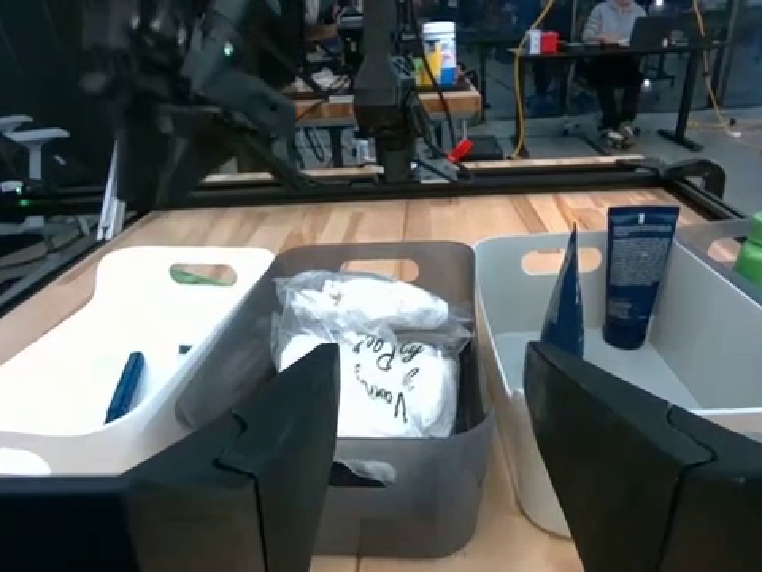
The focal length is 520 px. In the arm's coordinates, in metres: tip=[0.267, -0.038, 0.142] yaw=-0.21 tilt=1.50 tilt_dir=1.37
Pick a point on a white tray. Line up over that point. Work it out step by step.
White tray: pixel (723, 363)
Where the gripper would land: below the picture
Offset right in the picture ≈ 0.171 m
Offset up in the picture ≈ 0.159 m
Picture right, in the arm's axes = (cos(yaw), sin(yaw)) = (cos(-0.21), sin(-0.21)) = (0.978, -0.208)
Picture up, in the arm's axes = (-sin(yaw), cos(yaw)) = (0.208, 0.978)
Move = offset right * picture right + offset up * picture up = 0.171 * (0.978, -0.208) + 0.159 * (0.208, 0.978) = (0.200, 0.120) m
New position = tip + move = (0.267, -0.038) + (0.200, 0.120) = (0.467, 0.082) m
Distance to move = sqrt(0.200^2 + 0.120^2) = 0.233 m
Lined up before the move (within 0.02 m)? 0.233 >= 0.02, so no
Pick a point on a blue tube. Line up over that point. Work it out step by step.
Blue tube: pixel (642, 224)
Where the gripper would land: below the picture
Offset right in the picture ≈ 0.148 m
Offset up in the picture ≈ 0.232 m
Picture right, in the arm's axes = (cos(yaw), sin(yaw)) = (cos(-0.21), sin(-0.21)) = (0.978, -0.208)
Picture up, in the arm's axes = (-sin(yaw), cos(yaw)) = (0.208, 0.978)
Move = offset right * picture right + offset up * picture up = 0.148 * (0.978, -0.208) + 0.232 * (0.208, 0.978) = (0.193, 0.196) m
New position = tip + move = (0.267, -0.038) + (0.193, 0.196) = (0.460, 0.158) m
Distance to move = sqrt(0.193^2 + 0.196^2) = 0.275 m
Lined up before the move (within 0.02 m)? 0.275 >= 0.02, so no
